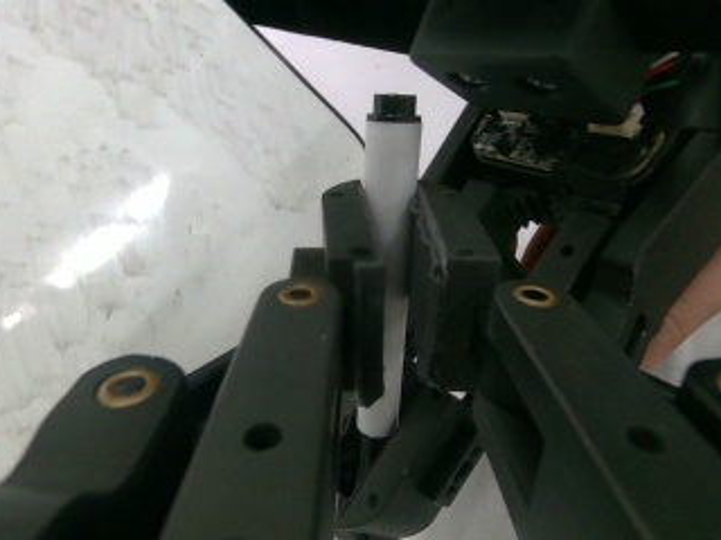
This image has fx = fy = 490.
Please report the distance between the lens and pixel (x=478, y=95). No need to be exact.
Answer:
Approximately 0.12 m.
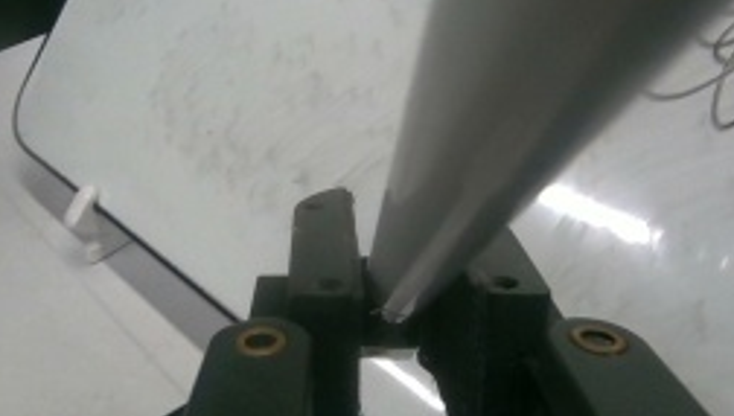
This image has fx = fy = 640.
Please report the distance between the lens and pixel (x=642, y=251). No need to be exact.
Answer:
Approximately 0.17 m.
